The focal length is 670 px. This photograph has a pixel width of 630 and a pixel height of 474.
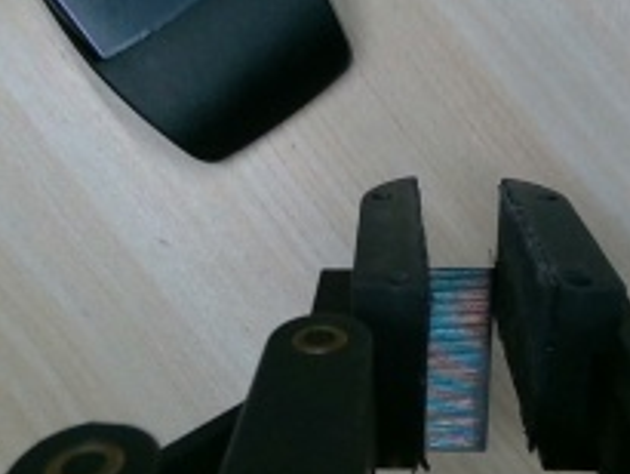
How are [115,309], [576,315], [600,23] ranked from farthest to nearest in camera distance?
[115,309] → [600,23] → [576,315]

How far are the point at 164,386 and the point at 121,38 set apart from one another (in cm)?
7.1

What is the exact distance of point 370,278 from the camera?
75mm

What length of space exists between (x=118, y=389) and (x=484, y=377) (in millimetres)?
85

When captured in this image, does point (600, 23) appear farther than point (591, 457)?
Yes

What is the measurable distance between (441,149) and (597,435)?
7.3 cm

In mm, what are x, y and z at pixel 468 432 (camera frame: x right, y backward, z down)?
(23, -98, 29)

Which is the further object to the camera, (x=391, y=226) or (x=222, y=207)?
(x=222, y=207)

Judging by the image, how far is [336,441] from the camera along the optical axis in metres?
0.06

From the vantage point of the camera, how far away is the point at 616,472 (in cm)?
6.9

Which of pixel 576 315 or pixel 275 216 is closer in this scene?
pixel 576 315

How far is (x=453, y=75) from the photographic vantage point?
133mm

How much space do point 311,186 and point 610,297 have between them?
8.0 cm

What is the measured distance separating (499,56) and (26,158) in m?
0.10

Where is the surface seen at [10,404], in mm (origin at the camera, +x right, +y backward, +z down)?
(-64, -155, 35)

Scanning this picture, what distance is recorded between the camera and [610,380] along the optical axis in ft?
0.23

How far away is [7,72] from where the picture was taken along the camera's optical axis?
0.500 feet

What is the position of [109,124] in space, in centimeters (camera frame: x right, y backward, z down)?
(-4.3, -14.8, -2.4)

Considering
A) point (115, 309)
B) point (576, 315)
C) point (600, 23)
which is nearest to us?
point (576, 315)

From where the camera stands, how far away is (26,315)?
153 millimetres

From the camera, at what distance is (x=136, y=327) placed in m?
0.15

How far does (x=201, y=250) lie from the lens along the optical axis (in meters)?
0.14

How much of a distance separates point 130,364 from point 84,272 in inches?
0.86
